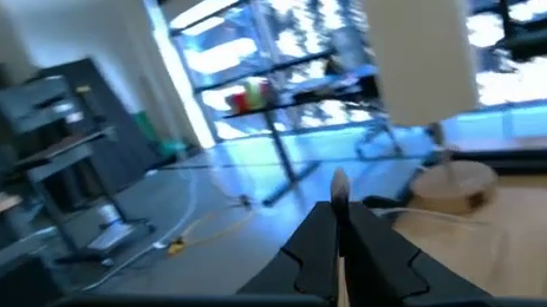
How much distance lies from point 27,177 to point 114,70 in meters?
2.31

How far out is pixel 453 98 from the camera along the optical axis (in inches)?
21.83

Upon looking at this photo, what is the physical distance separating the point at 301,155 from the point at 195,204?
113.0 centimetres

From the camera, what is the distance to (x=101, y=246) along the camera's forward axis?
3.08m

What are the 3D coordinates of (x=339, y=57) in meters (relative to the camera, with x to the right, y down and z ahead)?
(0.617, -0.891, 3.503)

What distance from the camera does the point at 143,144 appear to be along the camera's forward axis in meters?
5.11

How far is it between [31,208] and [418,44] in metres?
3.27

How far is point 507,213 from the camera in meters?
0.57

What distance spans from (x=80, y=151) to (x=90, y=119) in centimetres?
27.1

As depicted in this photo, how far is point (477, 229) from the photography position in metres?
0.56

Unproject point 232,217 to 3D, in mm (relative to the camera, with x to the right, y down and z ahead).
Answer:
(-317, 504, 3027)

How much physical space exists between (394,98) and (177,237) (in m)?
2.69

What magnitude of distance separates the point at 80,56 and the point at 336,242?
522.0 centimetres

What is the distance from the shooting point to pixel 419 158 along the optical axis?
9.209 ft

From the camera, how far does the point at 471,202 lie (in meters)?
0.60

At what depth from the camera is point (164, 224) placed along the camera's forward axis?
3379 millimetres

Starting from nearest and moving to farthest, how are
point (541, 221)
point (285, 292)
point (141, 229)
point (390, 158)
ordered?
point (285, 292)
point (541, 221)
point (390, 158)
point (141, 229)

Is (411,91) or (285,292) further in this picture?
(411,91)

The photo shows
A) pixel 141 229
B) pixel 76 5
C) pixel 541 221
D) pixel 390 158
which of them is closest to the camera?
pixel 541 221

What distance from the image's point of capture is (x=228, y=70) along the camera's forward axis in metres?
4.58

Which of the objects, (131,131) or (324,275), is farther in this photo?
(131,131)

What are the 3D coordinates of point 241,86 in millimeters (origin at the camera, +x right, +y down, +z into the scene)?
(-219, -470, 2719)
